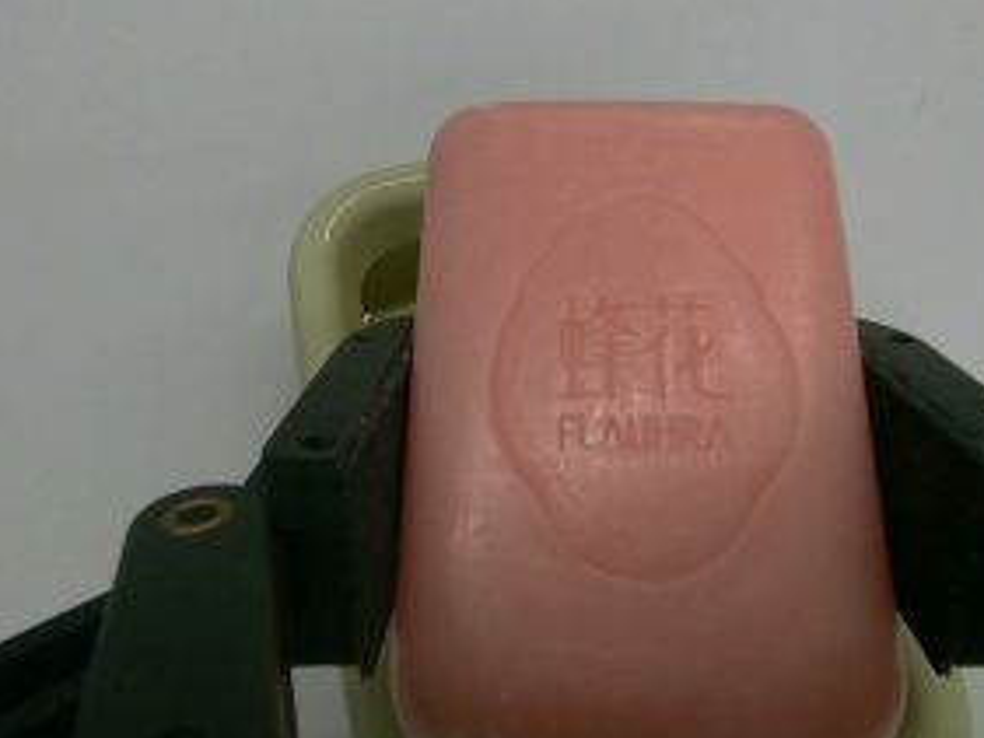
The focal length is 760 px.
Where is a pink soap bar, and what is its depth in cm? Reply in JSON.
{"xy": [649, 592], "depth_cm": 6.8}
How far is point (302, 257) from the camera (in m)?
0.132
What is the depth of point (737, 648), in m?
0.067
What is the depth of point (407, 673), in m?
0.070
